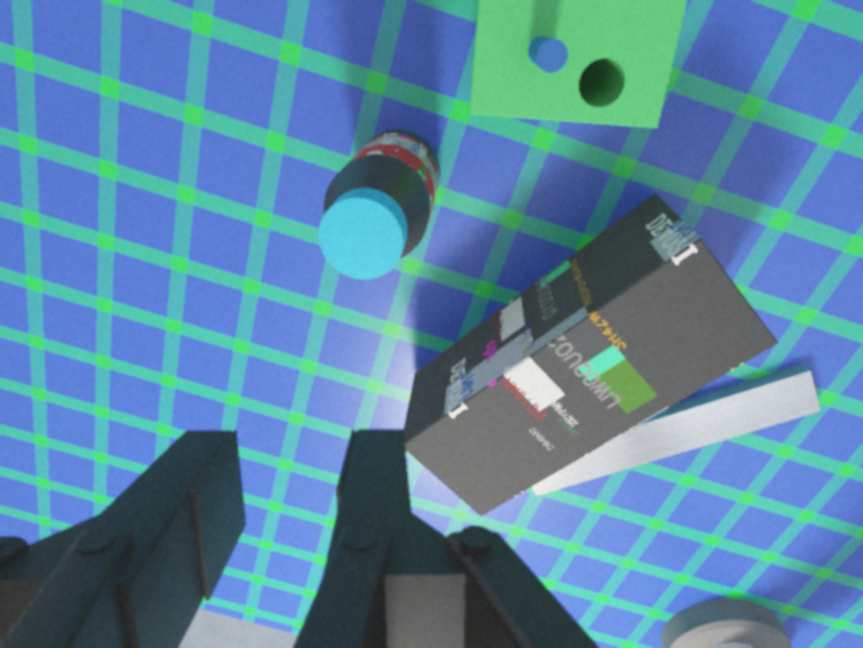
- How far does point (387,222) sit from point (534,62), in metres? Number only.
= 0.068
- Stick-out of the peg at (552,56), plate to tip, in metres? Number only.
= 0.036
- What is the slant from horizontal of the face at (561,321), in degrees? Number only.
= 90
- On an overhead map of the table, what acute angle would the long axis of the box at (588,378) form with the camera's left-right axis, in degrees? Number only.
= 43
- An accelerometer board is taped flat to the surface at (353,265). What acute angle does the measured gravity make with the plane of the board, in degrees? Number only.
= 90
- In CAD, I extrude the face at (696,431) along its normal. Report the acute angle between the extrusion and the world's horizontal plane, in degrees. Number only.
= 90
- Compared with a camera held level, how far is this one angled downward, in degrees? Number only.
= 62
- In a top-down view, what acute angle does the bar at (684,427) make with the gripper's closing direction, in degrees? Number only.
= 27
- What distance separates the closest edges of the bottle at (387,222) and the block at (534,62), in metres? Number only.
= 0.032
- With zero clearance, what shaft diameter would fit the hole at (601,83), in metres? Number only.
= 0.016
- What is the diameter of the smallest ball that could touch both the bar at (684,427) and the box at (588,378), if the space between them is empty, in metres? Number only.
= 0.027
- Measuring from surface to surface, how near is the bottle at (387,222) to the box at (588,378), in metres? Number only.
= 0.072
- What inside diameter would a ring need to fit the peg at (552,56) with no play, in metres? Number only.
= 0.009
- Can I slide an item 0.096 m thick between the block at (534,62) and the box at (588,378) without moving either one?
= nope
